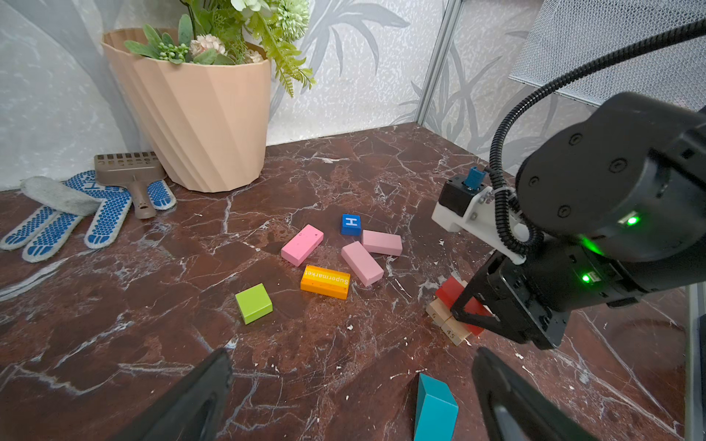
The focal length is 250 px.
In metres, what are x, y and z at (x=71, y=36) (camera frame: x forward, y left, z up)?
(0.335, 0.381, 0.232)

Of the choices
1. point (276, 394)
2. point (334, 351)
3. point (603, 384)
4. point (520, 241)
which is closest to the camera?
point (520, 241)

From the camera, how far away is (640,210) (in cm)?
10.8

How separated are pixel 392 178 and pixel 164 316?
0.445m

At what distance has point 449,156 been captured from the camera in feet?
2.263

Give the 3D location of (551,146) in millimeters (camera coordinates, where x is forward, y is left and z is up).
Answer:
(145, -117, 40)

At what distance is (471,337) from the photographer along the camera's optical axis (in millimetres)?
301

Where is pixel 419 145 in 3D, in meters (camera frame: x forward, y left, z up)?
(0.713, -0.195, 0.200)

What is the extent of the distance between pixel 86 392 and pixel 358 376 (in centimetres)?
23.1

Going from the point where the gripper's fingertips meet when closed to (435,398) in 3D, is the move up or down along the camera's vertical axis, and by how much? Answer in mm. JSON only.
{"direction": "down", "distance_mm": 98}

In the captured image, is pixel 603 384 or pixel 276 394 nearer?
pixel 276 394

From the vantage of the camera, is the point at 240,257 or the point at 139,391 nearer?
the point at 139,391

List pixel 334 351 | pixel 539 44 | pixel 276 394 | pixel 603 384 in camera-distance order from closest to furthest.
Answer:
pixel 276 394 < pixel 334 351 < pixel 603 384 < pixel 539 44

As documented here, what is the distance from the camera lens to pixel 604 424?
0.835 ft

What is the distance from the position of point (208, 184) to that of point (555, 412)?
44.1 centimetres

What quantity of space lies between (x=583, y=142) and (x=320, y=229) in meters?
0.316

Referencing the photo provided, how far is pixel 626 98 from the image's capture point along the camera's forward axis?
0.119 meters

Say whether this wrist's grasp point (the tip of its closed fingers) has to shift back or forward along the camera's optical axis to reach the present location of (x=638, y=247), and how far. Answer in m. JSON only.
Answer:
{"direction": "forward", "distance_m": 0.027}

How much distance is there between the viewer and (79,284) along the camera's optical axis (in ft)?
0.876

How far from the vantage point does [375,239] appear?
0.373m

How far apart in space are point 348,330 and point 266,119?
0.329m

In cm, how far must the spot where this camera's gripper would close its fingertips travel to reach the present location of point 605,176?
14.3

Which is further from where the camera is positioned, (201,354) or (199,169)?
(199,169)

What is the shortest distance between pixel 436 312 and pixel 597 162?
222 millimetres

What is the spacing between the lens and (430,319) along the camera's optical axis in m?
0.309

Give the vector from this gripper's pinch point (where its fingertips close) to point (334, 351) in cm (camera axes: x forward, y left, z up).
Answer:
(16.7, 1.8, -8.0)

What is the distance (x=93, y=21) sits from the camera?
1.116ft
